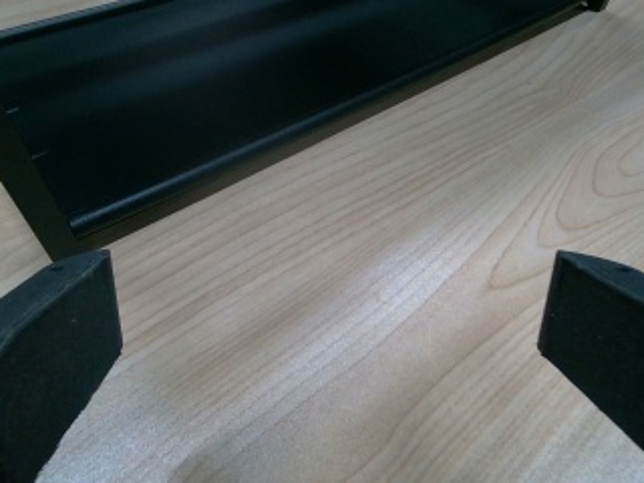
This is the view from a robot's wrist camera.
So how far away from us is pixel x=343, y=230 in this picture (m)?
0.232
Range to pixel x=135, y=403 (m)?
0.160
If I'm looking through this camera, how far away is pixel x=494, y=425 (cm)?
16.5
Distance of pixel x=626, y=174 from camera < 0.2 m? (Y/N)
N
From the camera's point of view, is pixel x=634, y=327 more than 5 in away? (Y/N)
N
